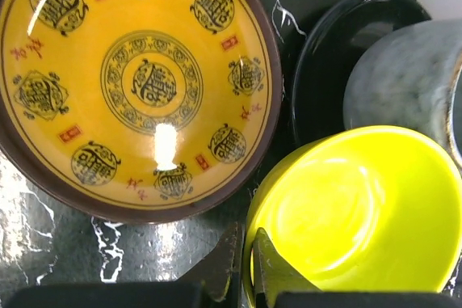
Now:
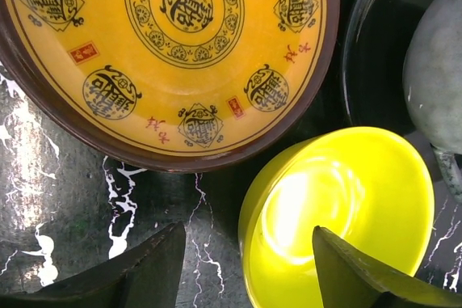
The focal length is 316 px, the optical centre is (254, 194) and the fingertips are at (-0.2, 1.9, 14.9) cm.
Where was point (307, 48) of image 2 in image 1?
[258, 108]
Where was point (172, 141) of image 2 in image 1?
[149, 196]
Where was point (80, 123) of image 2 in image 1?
[70, 193]
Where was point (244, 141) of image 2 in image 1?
[212, 190]
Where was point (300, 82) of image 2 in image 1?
[255, 136]
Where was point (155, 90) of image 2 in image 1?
[132, 156]
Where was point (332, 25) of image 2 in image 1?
[277, 89]
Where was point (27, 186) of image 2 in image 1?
[29, 246]
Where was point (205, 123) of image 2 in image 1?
[177, 178]
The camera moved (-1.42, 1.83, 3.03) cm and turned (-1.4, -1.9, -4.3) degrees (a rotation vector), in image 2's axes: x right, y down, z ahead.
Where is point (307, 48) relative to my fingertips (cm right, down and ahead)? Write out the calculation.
Match in image 1: (258, 108)
Lens distortion: small
Without the rotation = (258, 108) rotated by (1.4, 1.9, 4.3) degrees = (275, 100)
Parallax in y = 100 - 48 = 52 px
Pixels from centre = 100 - 194 = -94 px
Depth = (focal length * move down - pixels from centre * move ahead) / parallax = (316 * 1.83 - (-94) * 3.03) / 52 = (578.28 - (-284.82)) / 52 = 863.1 / 52 = 16.6 cm
Right of the camera = (x - centre x) * depth / focal length = (307 - 254) * 16.6 / 316 = 2.8 cm
Down from the camera = (y - centre y) * depth / focal length = (48 - 194) * 16.6 / 316 = -7.7 cm
From the fingertips = (right, down, depth) - fingertips = (2.8, -7.7, 16.6) - (-0.2, 1.9, 14.9) = (3.0, -9.6, 1.7) cm
Between the fingers? no
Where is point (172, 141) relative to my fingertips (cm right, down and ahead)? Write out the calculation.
Match in image 1: (149, 196)
Lens distortion: small
Without the rotation = (149, 196) rotated by (1.4, 1.9, 4.3) degrees = (161, 181)
Parallax in y = 181 - 141 = 40 px
Pixels from centre = 181 - 194 = -13 px
Depth = (focal length * move down - pixels from centre * move ahead) / parallax = (316 * 1.83 - (-13) * 3.03) / 40 = (578.28 - (-39.39)) / 40 = 617.67 / 40 = 15.4 cm
Right of the camera = (x - centre x) * depth / focal length = (172 - 254) * 15.4 / 316 = -4.0 cm
Down from the camera = (y - centre y) * depth / focal length = (141 - 194) * 15.4 / 316 = -2.6 cm
From the fingertips = (right, down, depth) - fingertips = (-4.0, -2.6, 15.4) - (-0.2, 1.9, 14.9) = (-3.8, -4.5, 0.5) cm
Between the fingers? no
